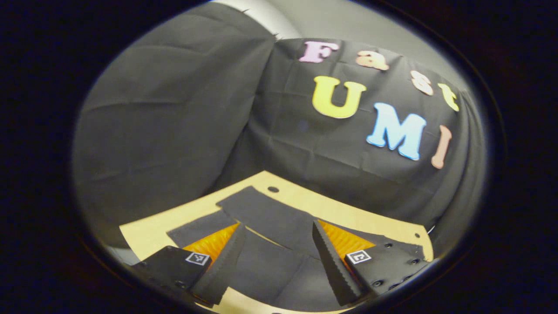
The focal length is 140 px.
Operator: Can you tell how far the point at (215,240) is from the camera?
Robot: Roughly 9.3 centimetres.
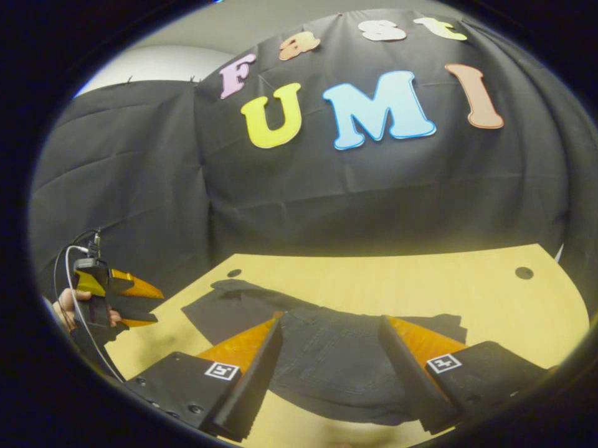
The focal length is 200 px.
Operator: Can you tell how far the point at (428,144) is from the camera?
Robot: Roughly 46.9 centimetres.
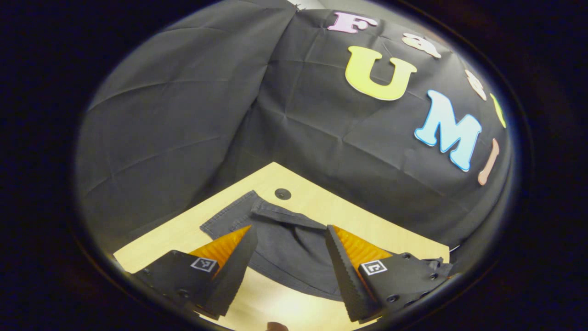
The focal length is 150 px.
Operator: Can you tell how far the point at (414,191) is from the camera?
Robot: Roughly 54.5 centimetres.
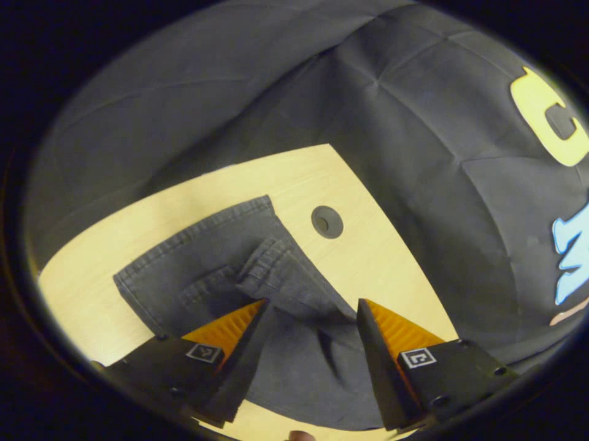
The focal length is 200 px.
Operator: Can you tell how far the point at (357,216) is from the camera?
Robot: Roughly 37.4 centimetres.
